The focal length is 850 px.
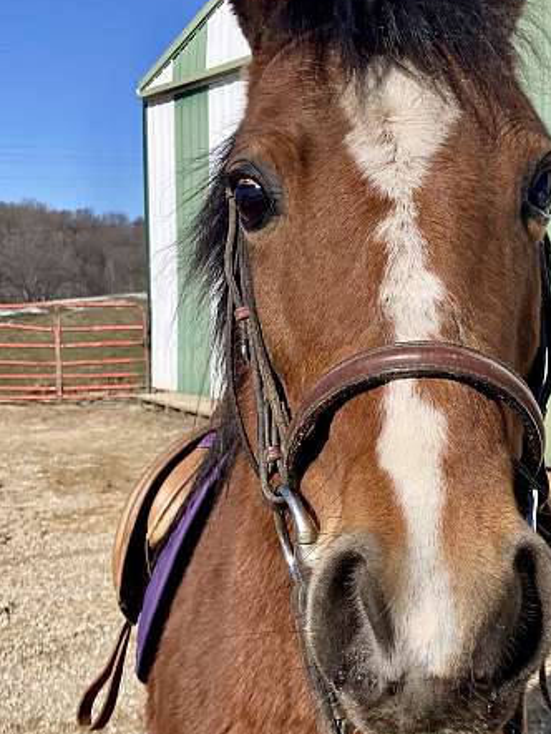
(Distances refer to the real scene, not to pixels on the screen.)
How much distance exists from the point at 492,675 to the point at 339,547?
0.24 meters

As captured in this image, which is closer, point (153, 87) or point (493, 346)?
point (493, 346)

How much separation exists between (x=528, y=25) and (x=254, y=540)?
1.47 meters

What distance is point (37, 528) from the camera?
24.6ft

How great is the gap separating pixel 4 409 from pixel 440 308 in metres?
14.5

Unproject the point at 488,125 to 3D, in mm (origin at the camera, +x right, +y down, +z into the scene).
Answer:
(343, -387, 1348)

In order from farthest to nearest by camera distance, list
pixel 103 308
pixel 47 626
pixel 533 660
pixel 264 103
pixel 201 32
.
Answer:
1. pixel 103 308
2. pixel 201 32
3. pixel 47 626
4. pixel 264 103
5. pixel 533 660

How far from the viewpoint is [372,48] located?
1359 millimetres

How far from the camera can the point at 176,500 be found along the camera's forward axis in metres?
2.71

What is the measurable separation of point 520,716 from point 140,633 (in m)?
1.05

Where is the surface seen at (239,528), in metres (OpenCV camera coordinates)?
(-0.07, 0.34, 1.77)

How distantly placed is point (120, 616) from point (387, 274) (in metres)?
4.78

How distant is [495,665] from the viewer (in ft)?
3.23

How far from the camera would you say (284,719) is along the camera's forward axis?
1.56 m

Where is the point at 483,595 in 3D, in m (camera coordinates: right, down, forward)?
(0.24, 0.27, 0.96)

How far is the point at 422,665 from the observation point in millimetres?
964

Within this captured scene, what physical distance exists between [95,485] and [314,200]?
8165 millimetres

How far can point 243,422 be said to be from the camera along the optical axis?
1628 mm

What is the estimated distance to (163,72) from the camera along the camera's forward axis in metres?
14.6

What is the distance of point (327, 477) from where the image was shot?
3.96 ft

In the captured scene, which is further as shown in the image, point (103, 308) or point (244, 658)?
point (103, 308)

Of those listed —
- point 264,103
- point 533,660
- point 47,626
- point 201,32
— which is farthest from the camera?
point 201,32

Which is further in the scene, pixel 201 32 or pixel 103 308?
pixel 103 308
